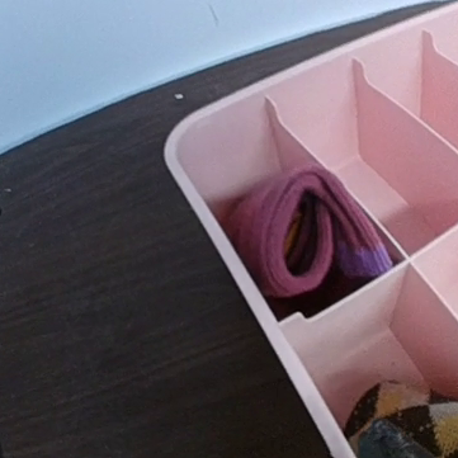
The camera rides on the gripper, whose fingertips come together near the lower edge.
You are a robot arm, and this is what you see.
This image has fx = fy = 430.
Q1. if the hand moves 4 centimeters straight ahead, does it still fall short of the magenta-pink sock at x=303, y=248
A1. yes

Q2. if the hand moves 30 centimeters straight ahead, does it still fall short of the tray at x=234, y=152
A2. no

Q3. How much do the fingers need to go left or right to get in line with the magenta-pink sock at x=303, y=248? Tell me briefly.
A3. Just about 4.4 centimeters right.

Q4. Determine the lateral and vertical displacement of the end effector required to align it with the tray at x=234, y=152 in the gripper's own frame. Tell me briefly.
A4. Go 2.9 centimeters right and 3.0 centimeters up.

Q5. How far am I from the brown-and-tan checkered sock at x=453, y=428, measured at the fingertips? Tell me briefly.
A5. Roughly 8.8 centimeters.

